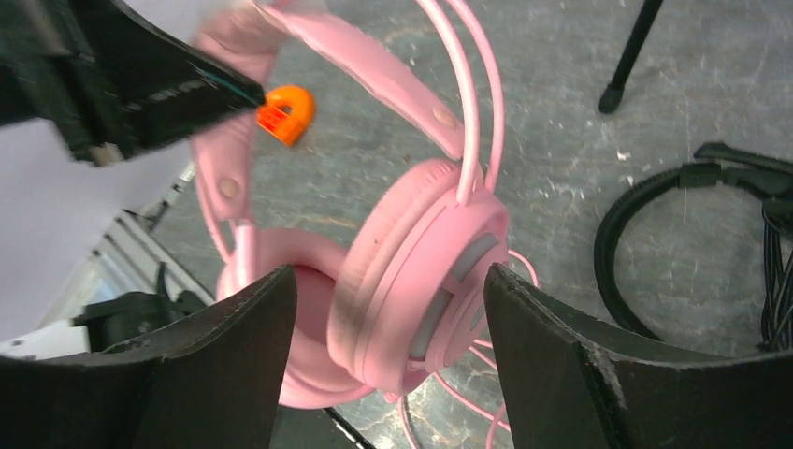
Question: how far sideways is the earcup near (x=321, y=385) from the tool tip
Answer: My estimate is 31 millimetres to the left.

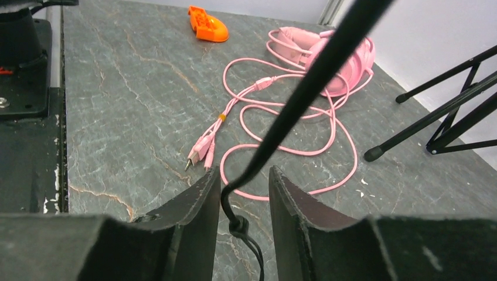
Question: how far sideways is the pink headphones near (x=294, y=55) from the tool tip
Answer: My estimate is 87 millimetres to the right.

